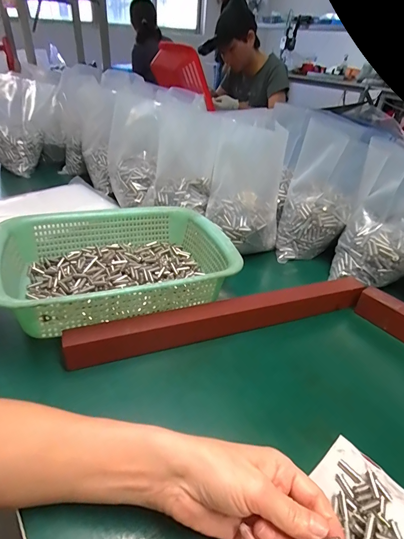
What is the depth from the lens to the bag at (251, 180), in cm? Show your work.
Opposite edges: (256, 126), (241, 253)
True span across the line of sight ≈ 21.3 cm
Span in pixels = √((256 - 241)² + (253 - 126)²) = 128 px
Focal length ≈ 330 px
Distance from the camera = focal length × true span / span in pixels = 330 × 21.3 / 128 = 54.9 cm
